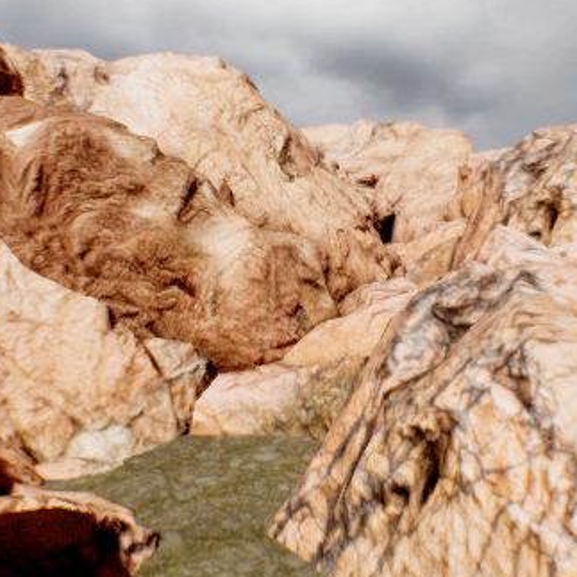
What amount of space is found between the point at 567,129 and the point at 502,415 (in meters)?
46.2

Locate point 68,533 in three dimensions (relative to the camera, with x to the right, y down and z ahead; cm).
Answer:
(-494, 544, 1420)

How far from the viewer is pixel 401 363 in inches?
610

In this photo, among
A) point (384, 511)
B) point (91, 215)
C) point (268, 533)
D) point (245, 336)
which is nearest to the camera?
point (384, 511)

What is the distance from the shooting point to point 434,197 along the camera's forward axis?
65.8 meters

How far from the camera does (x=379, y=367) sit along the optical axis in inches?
617

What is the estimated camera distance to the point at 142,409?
80.1 ft

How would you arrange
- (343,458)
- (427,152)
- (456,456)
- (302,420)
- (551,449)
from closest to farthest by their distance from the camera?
(551,449) → (456,456) → (343,458) → (302,420) → (427,152)

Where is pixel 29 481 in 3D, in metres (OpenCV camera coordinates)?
(-8.07, 5.90, 19.47)

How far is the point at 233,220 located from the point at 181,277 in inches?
156

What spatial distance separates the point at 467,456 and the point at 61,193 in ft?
69.8

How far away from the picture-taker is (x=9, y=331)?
2437 centimetres

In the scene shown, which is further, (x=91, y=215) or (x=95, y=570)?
(x=91, y=215)

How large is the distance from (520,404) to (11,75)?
1929 inches

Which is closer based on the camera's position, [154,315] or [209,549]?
[209,549]

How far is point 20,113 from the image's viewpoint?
95.7ft

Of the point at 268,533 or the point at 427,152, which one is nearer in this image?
the point at 268,533

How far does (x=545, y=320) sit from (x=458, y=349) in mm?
2212

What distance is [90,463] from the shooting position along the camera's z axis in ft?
69.9

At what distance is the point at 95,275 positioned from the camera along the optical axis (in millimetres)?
26238

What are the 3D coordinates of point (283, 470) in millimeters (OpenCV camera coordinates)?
(-102, 6128, 20757)

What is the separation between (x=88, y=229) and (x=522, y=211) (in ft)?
83.5

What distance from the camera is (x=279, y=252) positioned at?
30.0 m
